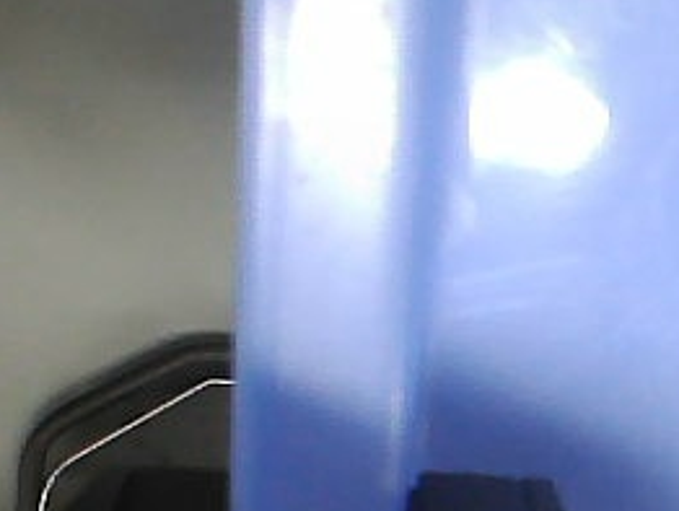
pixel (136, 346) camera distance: 99.8 centimetres
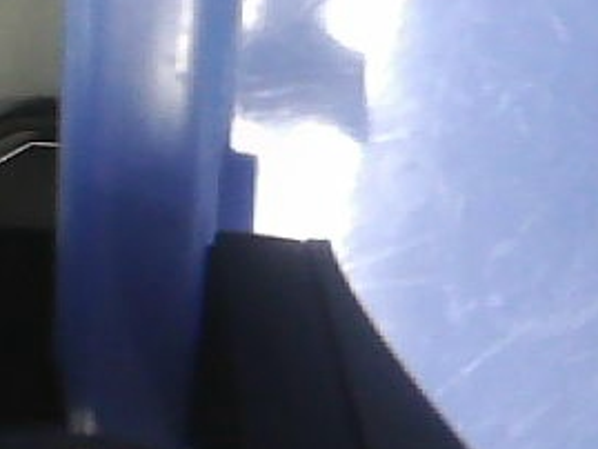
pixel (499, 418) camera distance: 19.9 centimetres
